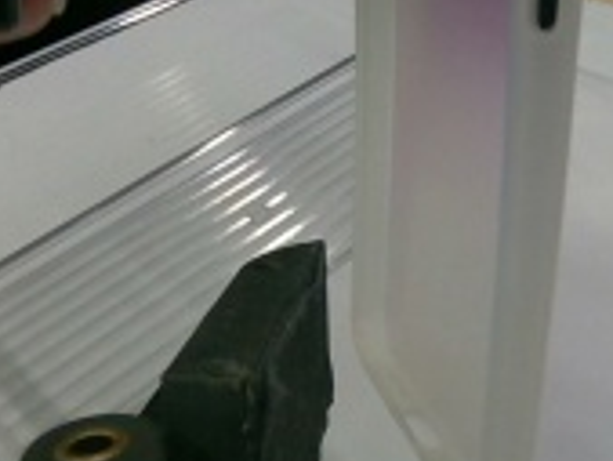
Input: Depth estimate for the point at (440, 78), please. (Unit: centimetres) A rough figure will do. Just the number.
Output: 15
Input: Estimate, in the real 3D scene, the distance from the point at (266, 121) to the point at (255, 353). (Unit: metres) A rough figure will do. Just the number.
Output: 0.30
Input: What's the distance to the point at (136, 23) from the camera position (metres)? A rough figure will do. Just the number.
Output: 0.47
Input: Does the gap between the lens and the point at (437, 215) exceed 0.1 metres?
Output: Yes.
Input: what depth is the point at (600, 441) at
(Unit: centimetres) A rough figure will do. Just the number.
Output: 21
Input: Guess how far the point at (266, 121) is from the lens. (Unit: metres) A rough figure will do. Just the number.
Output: 0.37
